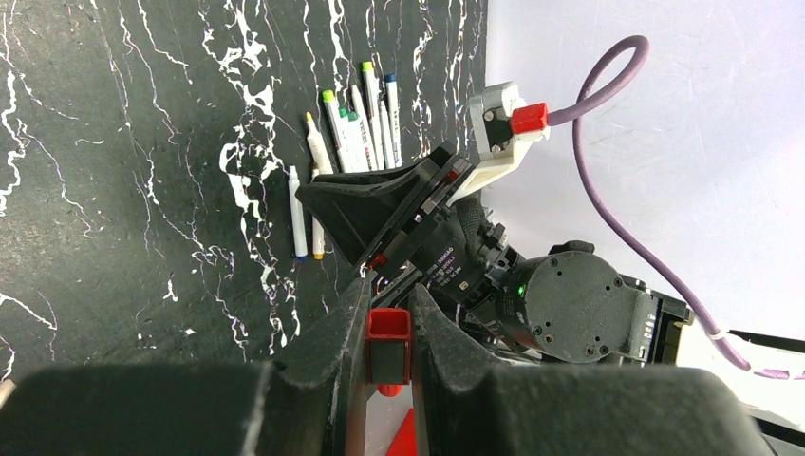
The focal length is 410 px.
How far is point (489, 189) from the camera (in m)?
0.80
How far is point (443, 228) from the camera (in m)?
0.27
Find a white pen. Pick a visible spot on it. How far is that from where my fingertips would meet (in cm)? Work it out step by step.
Where the fingertips would meet: at (389, 283), depth ≈ 14.9 cm
White pen: at (297, 216), depth ≈ 35.1 cm
Forward = object depth − fingertip depth = 35.1 − 14.9 = 20.2 cm
Right of the fingertips ≈ -8.1 cm
Down from the fingertips ≈ -3.2 cm
Straight-line distance = √(forward² + right² + down²) = √(20.2² + (-8.1)² + (-3.2)²) = 22.0 cm
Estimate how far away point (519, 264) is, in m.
0.24
